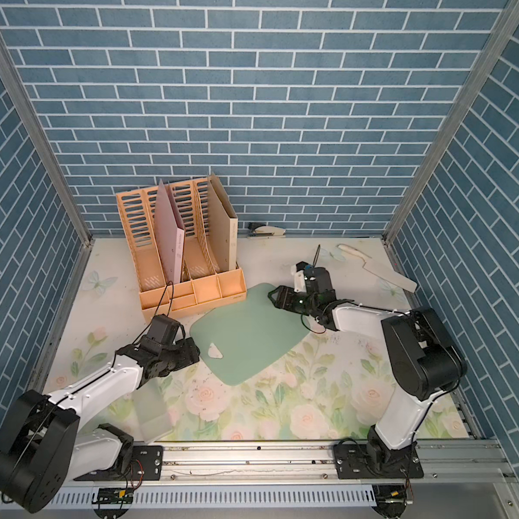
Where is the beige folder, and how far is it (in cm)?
(223, 239), 94.6 cm
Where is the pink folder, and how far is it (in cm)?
(168, 224), 89.3 cm
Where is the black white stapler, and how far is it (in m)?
(271, 232), 1.248 m
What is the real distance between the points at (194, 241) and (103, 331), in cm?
45.0
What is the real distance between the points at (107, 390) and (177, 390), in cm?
37.8
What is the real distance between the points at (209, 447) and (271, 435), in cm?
15.6
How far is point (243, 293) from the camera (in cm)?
101.5
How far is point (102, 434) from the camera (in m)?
0.63
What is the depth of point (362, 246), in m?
1.22
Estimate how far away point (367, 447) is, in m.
0.69
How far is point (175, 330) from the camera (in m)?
0.73
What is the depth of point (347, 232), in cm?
127.0
